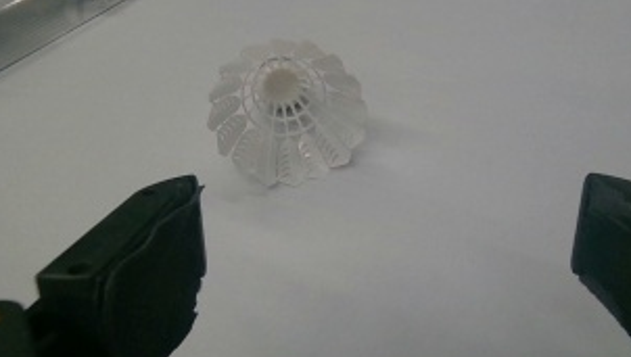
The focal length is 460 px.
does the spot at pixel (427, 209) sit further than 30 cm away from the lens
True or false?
False
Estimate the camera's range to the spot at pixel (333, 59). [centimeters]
18.5 cm.
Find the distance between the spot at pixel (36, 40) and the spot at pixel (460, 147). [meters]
It's about 0.378 m.
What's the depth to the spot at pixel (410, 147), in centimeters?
20.5 cm from the camera.
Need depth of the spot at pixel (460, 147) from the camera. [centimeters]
The spot at pixel (460, 147) sits about 19.7 cm away.
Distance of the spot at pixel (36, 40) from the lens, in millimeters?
That's 401 mm.
